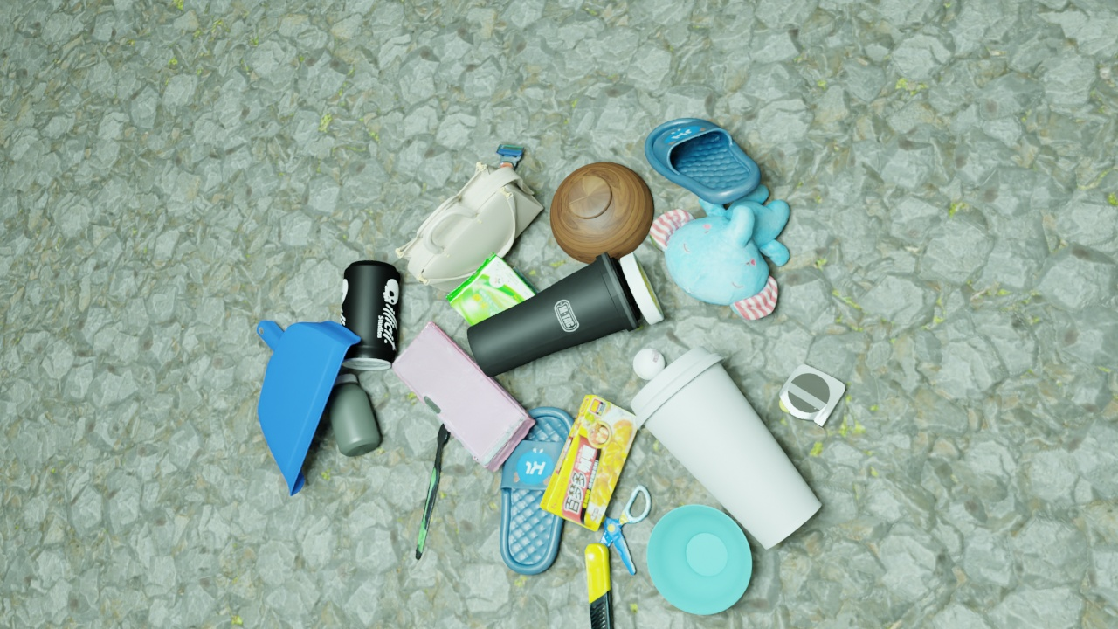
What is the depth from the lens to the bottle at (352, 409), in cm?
113.2
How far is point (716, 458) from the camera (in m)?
0.865
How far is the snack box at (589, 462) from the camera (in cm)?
99.1
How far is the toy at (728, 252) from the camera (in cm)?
99.6
